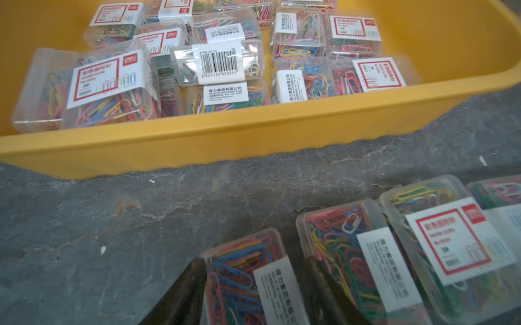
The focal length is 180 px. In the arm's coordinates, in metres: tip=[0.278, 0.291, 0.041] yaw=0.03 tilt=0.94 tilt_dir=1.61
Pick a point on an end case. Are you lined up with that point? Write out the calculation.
End case: at (242, 270)
Where the gripper would land if lowered vertically: (256, 265)
Gap right in the image: about -0.008 m
Gap up in the image: about -0.002 m
Image right, in the arm's axes = (cos(yaw), sin(yaw)) = (cos(0.03), sin(0.03)) = (1.000, 0.030)
Image up, in the arm's axes = (-sin(yaw), cos(yaw)) = (-0.030, 1.000)
Move = gap right * image right + gap up * image up = -0.008 * (1.000, 0.030) + (-0.002) * (-0.030, 1.000) = (-0.008, -0.002) m
Target = tip + move = (0.278, 0.291) + (-0.008, -0.002) = (0.270, 0.289) m
Distance to move = sqrt((-0.008)^2 + (-0.002)^2) = 0.008 m
Lined up (within 0.02 m)? 0.008 < 0.02, so yes
